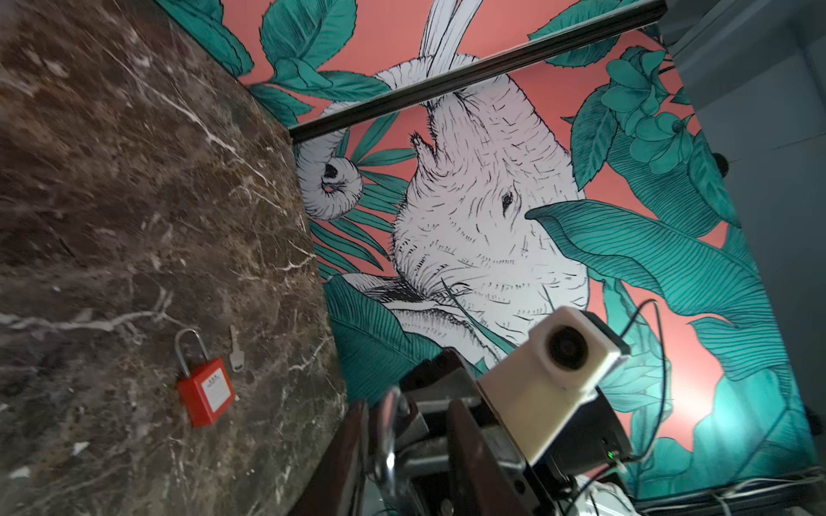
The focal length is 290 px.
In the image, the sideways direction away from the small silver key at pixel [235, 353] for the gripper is right.
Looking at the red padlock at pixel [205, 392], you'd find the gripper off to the right in this shot.
